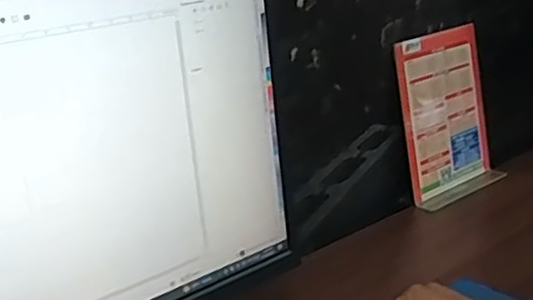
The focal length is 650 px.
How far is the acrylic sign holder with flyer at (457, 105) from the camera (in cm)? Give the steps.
Opposite edges: (424, 35), (458, 200)
Real size ≈ 22.5 cm
Apparent size = √((458 − 424)² + (200 − 35)²) = 168 px
Depth = focal length × real size / apparent size = 650 × 22.5 / 168 = 87.1 cm
